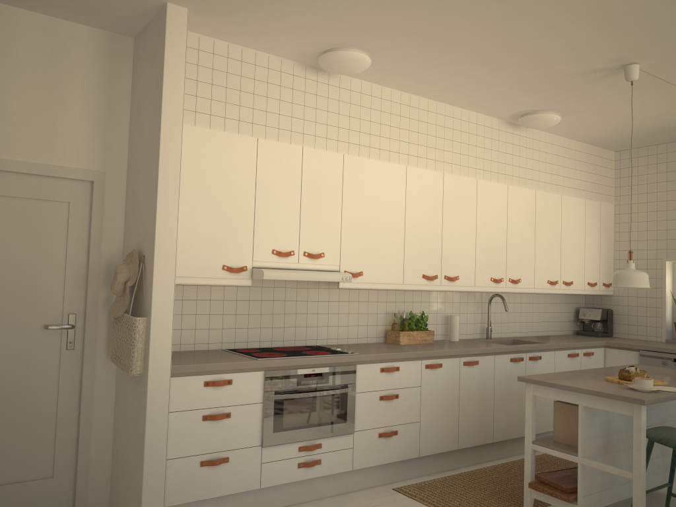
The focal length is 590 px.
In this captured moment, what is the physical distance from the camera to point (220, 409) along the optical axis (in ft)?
11.0

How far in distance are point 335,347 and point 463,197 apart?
1.68 metres

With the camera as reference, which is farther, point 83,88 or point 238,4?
point 83,88

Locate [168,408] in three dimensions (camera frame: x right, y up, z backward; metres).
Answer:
(-0.91, -0.85, -3.13)

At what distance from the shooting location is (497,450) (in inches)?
189

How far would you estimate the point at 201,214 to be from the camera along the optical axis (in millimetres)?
3555

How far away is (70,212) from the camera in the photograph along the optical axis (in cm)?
347

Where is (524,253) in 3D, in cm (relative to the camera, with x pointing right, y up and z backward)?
(170, -4, -533)

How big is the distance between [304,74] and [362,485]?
284cm

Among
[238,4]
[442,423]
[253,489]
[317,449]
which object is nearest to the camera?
[238,4]

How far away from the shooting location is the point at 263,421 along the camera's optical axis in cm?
350

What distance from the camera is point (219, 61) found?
3.65m

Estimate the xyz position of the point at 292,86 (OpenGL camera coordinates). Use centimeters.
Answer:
(-31, 110, -396)

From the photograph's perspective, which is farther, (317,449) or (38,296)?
(317,449)

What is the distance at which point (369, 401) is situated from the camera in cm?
398

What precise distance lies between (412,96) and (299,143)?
1.15 meters

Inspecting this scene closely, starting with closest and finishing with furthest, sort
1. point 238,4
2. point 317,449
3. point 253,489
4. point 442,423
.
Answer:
point 238,4, point 253,489, point 317,449, point 442,423

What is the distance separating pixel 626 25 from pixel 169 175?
2.66 m

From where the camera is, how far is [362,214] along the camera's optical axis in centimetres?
427

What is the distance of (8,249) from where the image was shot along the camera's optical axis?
10.8 feet

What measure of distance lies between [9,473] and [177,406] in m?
1.03

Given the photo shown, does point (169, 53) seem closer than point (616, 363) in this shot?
Yes

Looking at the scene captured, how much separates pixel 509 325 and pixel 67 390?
3.97 m
